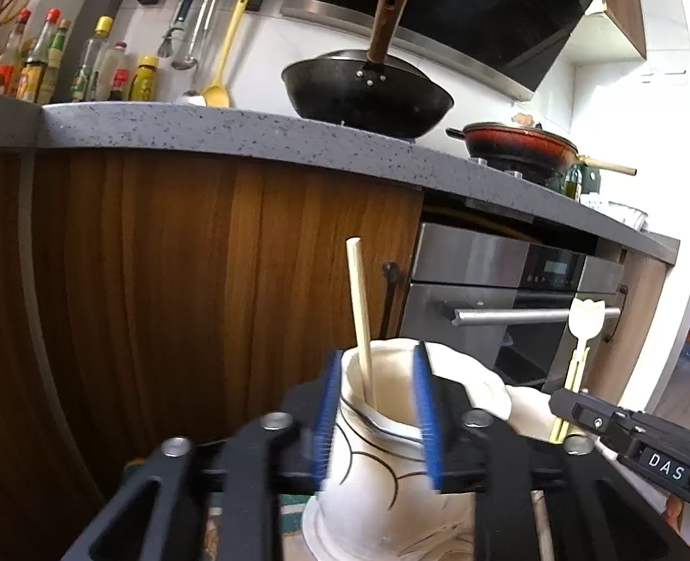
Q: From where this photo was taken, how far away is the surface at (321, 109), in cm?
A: 56.0
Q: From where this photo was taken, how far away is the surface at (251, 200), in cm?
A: 32.3
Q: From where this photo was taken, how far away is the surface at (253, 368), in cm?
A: 38.0
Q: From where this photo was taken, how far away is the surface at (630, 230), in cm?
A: 52.1
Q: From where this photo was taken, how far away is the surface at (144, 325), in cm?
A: 32.3
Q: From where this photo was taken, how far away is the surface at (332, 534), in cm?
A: 15.7
